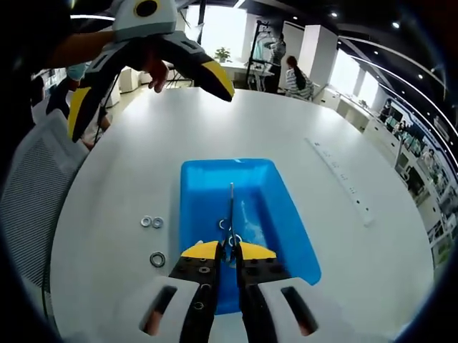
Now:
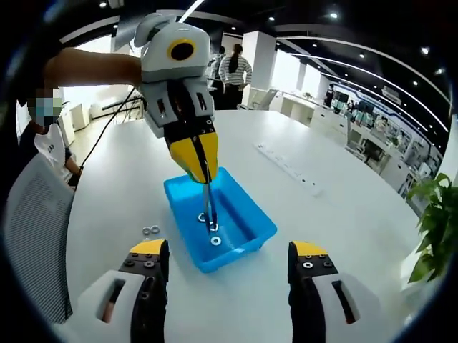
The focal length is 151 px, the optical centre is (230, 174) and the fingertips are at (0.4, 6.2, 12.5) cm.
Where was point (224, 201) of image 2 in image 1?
[260, 207]
